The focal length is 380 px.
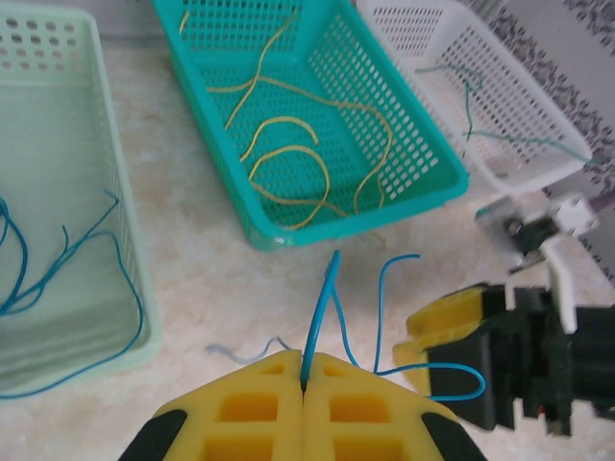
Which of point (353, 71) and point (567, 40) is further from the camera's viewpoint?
point (567, 40)

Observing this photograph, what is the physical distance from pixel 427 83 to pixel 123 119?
0.51m

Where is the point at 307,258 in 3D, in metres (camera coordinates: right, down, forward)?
(0.008, 0.028, 0.415)

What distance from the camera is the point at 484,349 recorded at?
0.21 meters

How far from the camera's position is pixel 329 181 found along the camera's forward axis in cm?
46.9

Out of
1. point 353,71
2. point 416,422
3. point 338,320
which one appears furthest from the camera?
point 353,71

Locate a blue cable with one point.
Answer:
(328, 293)

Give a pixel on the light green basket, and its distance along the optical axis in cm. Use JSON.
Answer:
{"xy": [115, 288], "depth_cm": 32.7}

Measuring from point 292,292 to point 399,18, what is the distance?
477mm

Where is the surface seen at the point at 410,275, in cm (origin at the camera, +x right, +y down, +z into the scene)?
(13.2, 5.0, 45.6)

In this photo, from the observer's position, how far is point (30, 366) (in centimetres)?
28.0

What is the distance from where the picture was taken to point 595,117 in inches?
24.73

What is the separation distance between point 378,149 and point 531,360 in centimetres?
33.4

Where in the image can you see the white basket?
[538, 172]

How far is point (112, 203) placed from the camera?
14.23 inches

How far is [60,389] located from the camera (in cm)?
28.2

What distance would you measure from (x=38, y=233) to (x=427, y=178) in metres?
0.40

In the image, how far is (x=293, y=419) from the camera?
6.2cm

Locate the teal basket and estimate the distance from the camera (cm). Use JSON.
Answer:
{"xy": [437, 192], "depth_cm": 37.7}

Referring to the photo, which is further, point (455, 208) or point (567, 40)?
point (567, 40)

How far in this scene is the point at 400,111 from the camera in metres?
0.46

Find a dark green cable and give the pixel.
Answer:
(468, 108)
